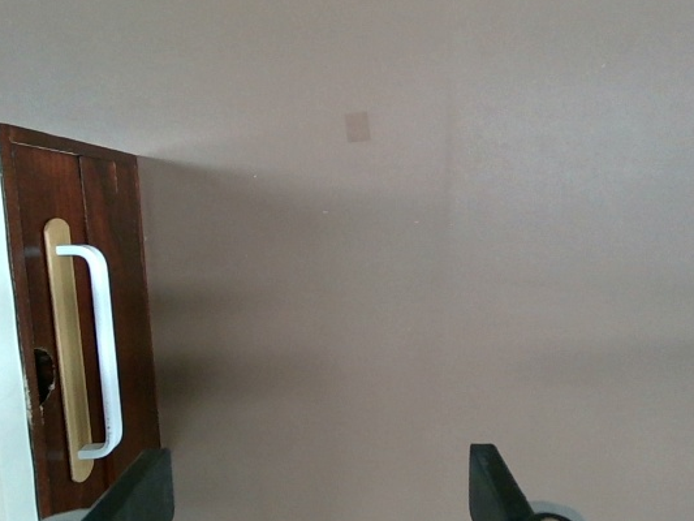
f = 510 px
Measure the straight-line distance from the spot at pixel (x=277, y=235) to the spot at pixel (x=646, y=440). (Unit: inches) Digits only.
18.4
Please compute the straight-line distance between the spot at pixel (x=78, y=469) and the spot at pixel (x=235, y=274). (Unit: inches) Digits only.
8.9
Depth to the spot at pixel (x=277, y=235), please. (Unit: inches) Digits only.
20.9
